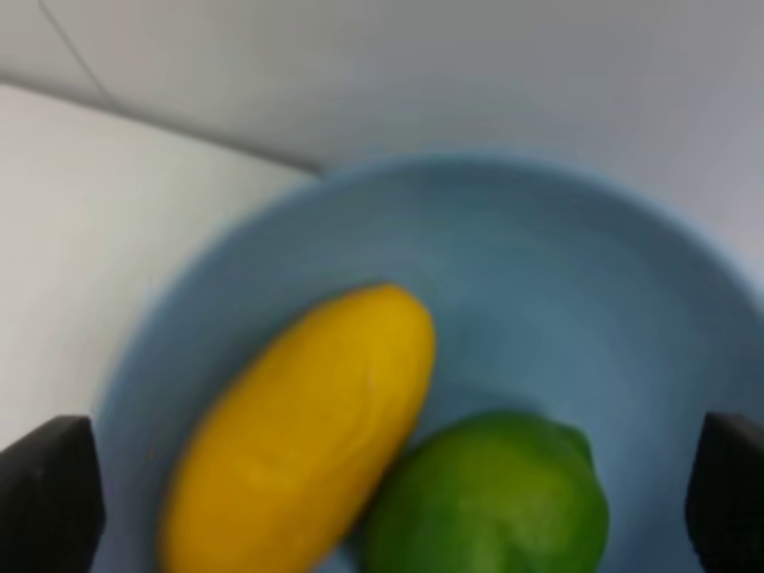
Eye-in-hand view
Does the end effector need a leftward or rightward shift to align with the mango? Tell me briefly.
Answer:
I'd say left.
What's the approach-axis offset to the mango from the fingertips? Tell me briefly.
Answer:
About 2.9 inches.
